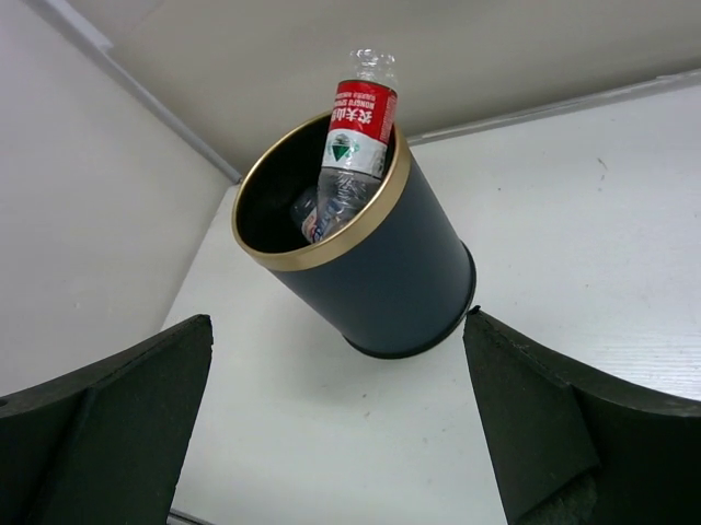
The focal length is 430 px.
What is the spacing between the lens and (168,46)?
854 millimetres

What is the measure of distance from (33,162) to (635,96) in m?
1.012

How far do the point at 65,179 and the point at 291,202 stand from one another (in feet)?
1.680

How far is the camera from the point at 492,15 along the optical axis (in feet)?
2.132

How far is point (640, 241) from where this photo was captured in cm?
53.4

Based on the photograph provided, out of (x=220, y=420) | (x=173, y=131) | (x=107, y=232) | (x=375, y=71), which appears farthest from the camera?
(x=173, y=131)

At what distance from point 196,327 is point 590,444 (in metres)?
0.111

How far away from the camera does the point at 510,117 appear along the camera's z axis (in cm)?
75.3

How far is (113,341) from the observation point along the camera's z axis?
84.9cm

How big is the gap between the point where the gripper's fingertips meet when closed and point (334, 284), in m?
0.311

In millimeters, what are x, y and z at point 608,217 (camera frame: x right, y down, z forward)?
(340, -65, 571)

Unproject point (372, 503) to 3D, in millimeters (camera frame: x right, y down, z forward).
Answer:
(24, 288, 519)

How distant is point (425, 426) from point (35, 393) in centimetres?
51.1

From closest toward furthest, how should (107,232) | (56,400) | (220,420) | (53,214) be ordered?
1. (56,400)
2. (220,420)
3. (53,214)
4. (107,232)

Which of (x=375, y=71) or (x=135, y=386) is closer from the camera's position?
(x=135, y=386)

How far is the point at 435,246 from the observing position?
0.494m

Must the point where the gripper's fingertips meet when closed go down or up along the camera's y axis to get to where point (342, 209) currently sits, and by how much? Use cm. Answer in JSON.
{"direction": "up", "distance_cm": 7.8}

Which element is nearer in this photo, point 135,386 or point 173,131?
point 135,386

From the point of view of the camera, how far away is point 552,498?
3.32 inches

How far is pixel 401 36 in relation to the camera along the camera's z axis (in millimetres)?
714

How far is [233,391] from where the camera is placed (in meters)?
0.724

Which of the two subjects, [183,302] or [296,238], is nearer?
[296,238]

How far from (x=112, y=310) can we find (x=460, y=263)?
27.09 inches

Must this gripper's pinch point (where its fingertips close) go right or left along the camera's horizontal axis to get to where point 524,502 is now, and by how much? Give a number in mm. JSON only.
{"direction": "right", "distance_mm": 45}

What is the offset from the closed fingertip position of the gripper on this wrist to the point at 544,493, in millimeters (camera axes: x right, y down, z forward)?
(44, 27, -62)

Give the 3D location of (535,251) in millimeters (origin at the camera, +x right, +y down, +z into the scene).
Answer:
(252, -20, 596)
